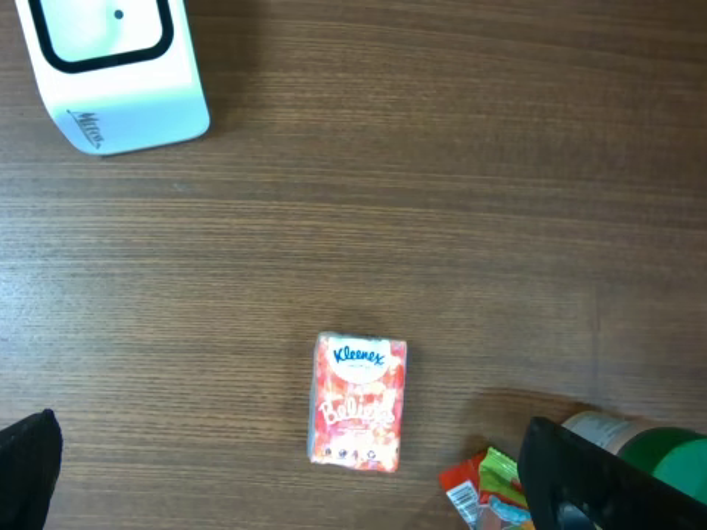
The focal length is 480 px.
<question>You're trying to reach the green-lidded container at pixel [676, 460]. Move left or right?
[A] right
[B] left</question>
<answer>A</answer>
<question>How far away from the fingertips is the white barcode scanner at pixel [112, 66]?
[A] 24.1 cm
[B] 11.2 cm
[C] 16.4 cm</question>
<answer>A</answer>
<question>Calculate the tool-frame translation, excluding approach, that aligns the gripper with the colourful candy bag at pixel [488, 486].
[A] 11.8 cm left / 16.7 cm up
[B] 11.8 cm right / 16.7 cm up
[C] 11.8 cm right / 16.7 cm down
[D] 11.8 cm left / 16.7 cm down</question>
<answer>C</answer>
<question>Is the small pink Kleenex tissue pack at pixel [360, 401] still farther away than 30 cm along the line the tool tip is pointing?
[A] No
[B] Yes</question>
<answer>A</answer>
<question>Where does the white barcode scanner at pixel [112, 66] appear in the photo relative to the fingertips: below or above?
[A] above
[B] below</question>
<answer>A</answer>
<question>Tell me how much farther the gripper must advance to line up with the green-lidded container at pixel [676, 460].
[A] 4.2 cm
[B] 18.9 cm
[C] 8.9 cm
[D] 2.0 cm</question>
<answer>C</answer>
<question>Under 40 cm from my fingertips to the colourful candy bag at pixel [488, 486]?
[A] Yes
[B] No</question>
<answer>A</answer>
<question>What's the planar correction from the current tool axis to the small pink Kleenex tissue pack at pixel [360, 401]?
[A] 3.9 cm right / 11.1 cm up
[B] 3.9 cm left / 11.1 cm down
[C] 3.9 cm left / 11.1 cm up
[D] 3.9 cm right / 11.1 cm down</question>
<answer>D</answer>
